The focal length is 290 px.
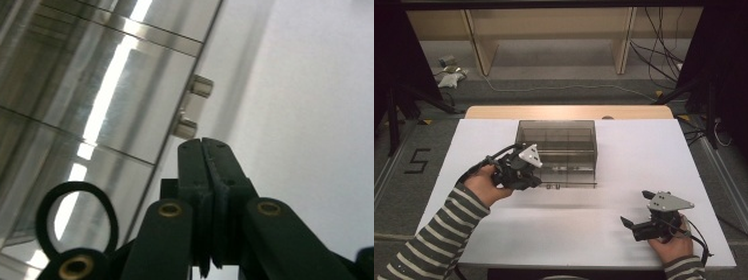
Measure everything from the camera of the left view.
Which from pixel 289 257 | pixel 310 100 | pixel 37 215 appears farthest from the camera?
pixel 310 100

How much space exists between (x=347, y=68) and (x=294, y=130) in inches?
2.70

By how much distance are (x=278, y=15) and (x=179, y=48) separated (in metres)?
0.09

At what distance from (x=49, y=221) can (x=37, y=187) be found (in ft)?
0.10

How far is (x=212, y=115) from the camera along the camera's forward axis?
0.768ft

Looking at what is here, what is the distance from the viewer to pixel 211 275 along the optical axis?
8.10 inches

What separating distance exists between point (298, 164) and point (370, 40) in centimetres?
12.2

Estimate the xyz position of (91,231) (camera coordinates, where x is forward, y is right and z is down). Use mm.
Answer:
(217, -73, 70)

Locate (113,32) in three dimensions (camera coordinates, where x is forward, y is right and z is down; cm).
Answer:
(24.4, -6.3, -9.1)

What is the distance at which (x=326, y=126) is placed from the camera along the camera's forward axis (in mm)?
227

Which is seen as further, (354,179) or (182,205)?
(354,179)

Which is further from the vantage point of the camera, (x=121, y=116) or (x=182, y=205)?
(x=121, y=116)

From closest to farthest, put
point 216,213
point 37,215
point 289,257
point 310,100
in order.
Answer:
point 289,257 → point 216,213 → point 37,215 → point 310,100

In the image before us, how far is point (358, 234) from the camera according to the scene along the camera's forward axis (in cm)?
20.8

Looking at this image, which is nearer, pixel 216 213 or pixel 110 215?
pixel 216 213

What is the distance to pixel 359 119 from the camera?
0.744 feet

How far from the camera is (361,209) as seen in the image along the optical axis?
0.21 meters

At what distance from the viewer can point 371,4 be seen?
0.818 ft

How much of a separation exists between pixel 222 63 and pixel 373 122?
0.411 ft

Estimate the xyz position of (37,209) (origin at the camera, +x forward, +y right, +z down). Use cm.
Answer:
(21.1, -11.1, 5.2)

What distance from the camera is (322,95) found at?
0.764 feet

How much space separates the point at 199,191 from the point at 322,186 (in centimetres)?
16.8

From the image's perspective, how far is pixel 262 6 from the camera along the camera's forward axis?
0.26 m
